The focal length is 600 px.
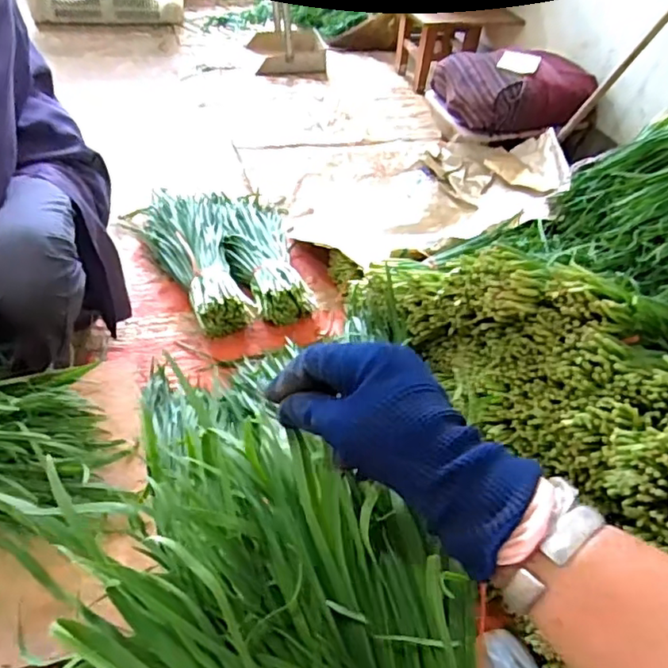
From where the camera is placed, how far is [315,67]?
2285mm

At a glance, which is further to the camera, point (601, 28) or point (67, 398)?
point (601, 28)

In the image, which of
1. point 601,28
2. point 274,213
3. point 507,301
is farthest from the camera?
point 601,28

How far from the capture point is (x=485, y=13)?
2108mm

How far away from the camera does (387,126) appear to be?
2.016 metres

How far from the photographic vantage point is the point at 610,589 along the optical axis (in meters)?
0.257

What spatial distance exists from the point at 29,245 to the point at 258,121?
4.704ft

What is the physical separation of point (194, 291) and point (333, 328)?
29.1 centimetres

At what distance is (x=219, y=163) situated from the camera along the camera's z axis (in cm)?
175.9

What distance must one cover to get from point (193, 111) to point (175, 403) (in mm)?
1308

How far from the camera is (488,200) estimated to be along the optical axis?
1.578m

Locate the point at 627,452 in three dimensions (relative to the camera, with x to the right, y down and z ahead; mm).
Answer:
(329, 133, 677)

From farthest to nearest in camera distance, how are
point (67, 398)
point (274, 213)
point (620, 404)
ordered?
1. point (274, 213)
2. point (620, 404)
3. point (67, 398)

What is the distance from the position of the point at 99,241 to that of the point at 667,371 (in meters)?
0.807

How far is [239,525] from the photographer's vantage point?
378mm

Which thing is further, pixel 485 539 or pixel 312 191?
pixel 312 191

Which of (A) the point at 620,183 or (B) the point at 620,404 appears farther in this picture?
(A) the point at 620,183

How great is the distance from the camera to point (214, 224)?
1367mm

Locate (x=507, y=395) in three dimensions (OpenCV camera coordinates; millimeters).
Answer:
(252, 89, 876)

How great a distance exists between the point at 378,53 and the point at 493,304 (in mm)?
1906

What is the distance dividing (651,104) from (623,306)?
1049 mm

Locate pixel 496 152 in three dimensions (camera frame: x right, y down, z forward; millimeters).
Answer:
(456, -509, 1694)

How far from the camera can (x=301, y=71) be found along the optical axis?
2265 mm
